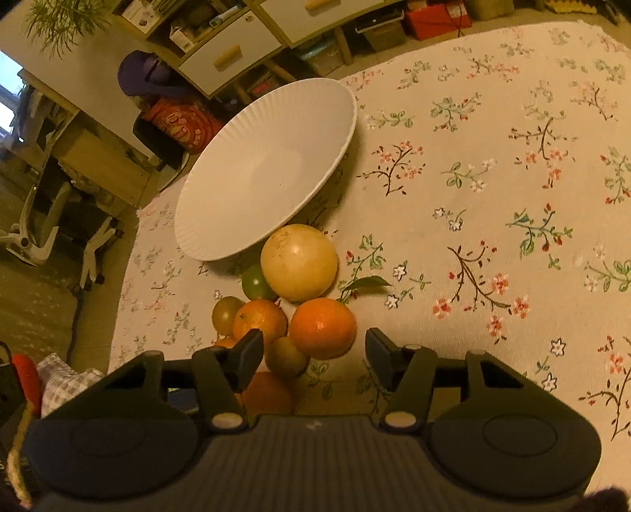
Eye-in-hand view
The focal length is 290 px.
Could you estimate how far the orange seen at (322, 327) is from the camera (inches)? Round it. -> 6 inches or so.
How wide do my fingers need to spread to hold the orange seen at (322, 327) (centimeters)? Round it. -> 4 centimeters, roughly.
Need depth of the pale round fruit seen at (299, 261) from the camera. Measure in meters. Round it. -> Its depth is about 0.17 meters.
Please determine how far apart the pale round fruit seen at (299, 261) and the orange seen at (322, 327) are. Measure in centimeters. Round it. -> Around 4 centimeters, point to point.
